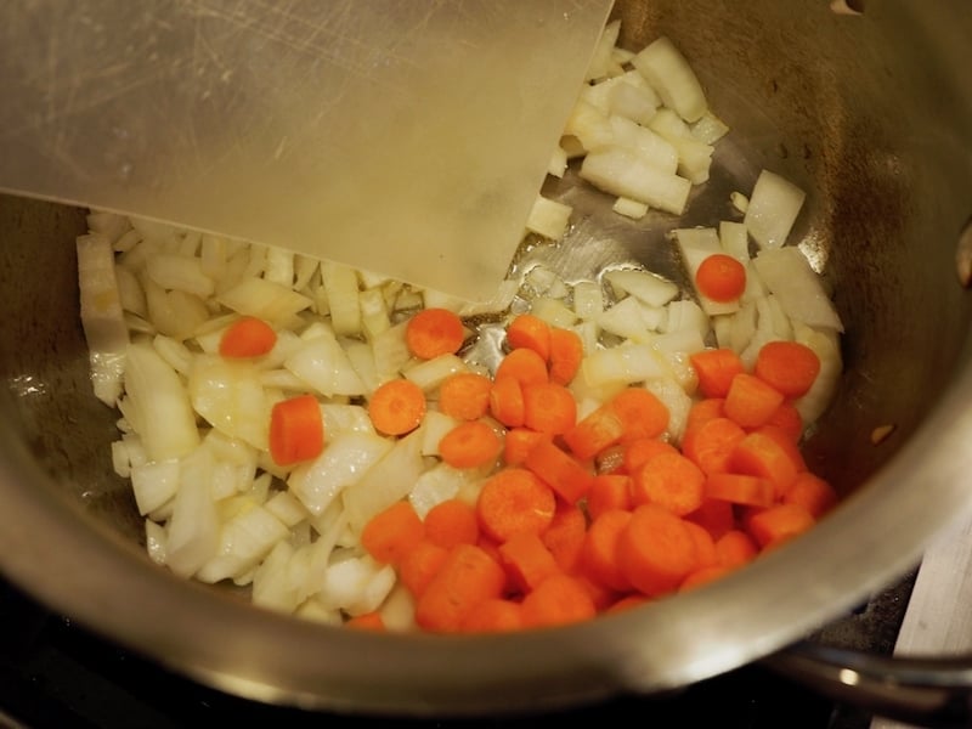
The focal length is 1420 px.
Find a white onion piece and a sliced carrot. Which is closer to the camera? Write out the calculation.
White onion piece: at (102, 316), depth ≈ 39.8 cm
Sliced carrot: at (656, 551), depth ≈ 34.4 cm
Comparison: 34.4 < 39.8
Closer: sliced carrot
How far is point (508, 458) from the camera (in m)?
0.393
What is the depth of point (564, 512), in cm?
37.7
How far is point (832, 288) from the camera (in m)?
0.423
